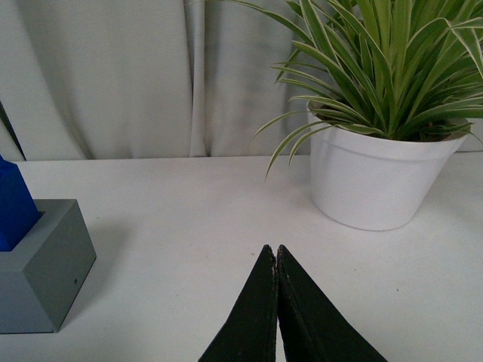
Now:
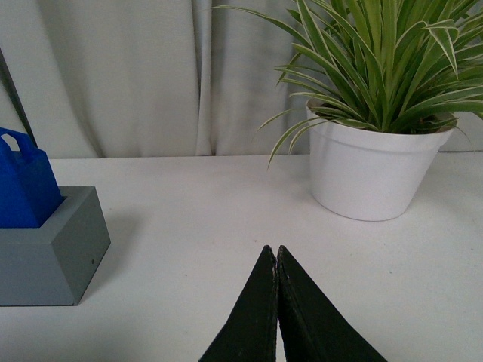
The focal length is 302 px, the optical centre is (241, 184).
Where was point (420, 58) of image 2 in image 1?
[435, 58]
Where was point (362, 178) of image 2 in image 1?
[367, 187]
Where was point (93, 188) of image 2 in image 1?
[75, 201]
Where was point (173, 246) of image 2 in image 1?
[163, 261]
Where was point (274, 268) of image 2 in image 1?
on the gripper
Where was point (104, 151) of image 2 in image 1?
[92, 151]
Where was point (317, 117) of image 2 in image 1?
[319, 121]
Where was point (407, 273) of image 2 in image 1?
[416, 291]
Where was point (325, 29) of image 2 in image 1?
[328, 23]
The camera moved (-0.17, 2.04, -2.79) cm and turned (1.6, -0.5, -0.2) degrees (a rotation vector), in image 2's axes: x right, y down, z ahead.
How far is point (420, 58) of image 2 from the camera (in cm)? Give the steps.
In image 1: (435, 58)
Lens distortion: small
Without the rotation = (435, 58) rotated by (-1.6, 0.5, 0.2) degrees = (437, 68)
Shift in x = 437 − 420 = 17 px
Pixels from centre = 437 − 241 = 196 px
Depth = (focal length × move right − pixels from centre × move ahead) / shift = (302 × (-0.17) − 196 × (-2.79)) / 17 = (-51.34 − (-546.84)) / 17 = 495.5 / 17 = 29.1 cm
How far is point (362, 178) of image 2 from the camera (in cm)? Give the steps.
In image 1: (367, 187)
Lens distortion: small
Without the rotation = (367, 187) rotated by (-1.6, 0.5, 0.2) degrees = (370, 196)
Shift in y = 196 − 178 = 18 px
Pixels from centre = 196 − 184 = 12 px
Depth = (focal length × move down − pixels from centre × move ahead) / shift = (302 × 2.04 − 12 × (-2.79)) / 18 = (616.08 − (-33.48)) / 18 = 649.56 / 18 = 36.1 cm
